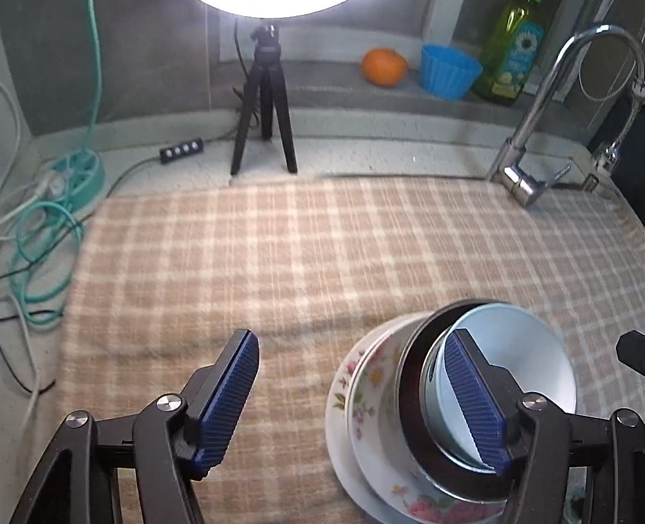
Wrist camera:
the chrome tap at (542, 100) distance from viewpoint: 13.6 inches
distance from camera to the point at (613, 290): 14.8 inches
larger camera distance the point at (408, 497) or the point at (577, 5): The point at (577, 5)
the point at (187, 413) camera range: 3.0 inches
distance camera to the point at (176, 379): 10.6 inches
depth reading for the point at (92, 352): 10.5 inches
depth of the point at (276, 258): 13.8 inches
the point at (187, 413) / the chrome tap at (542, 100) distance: 19.2 inches
